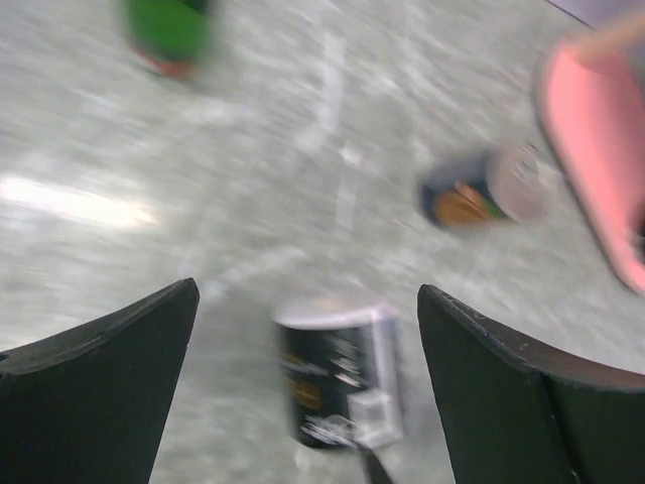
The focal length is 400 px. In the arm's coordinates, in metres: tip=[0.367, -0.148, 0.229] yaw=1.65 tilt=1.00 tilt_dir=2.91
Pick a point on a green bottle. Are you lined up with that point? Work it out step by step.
Green bottle: at (168, 29)
Where the gripper would land if lowered vertically: (206, 274)
Gap right in the image ≈ -0.043 m
Gap up in the image ≈ 0.167 m
Image right, in the arm's axes = (cos(yaw), sin(yaw)) = (cos(1.65), sin(1.65)) = (-0.079, 0.997)
Image up, in the arm's axes = (-sin(yaw), cos(yaw)) = (-0.997, -0.079)
Move = gap right · image right + gap up · image up = -0.043 · (-0.079, 0.997) + 0.167 · (-0.997, -0.079) = (-0.163, -0.056) m
Target = tip + move = (0.367, -0.148) + (-0.163, -0.056) = (0.204, -0.204) m
Distance to move = √((-0.163)² + (-0.056)²) = 0.172 m
Lined up (within 0.02 m)? 0.172 ≥ 0.02, so no
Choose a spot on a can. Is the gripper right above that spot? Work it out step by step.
Can: at (339, 338)
Where the gripper would land if lowered vertically: (206, 274)
Gap right in the image ≈ 0.076 m
Gap up in the image ≈ -0.042 m
Image right, in the arm's axes = (cos(yaw), sin(yaw)) = (cos(1.65), sin(1.65)) = (-0.079, 0.997)
Image up, in the arm's axes = (-sin(yaw), cos(yaw)) = (-0.997, -0.079)
Move = gap right · image right + gap up · image up = 0.076 · (-0.079, 0.997) + (-0.042) · (-0.997, -0.079) = (0.036, 0.079) m
Target = tip + move = (0.367, -0.148) + (0.036, 0.079) = (0.403, -0.069) m
Distance to move = √(0.036² + 0.079²) = 0.087 m
Lined up (within 0.02 m)? 0.087 ≥ 0.02, so no
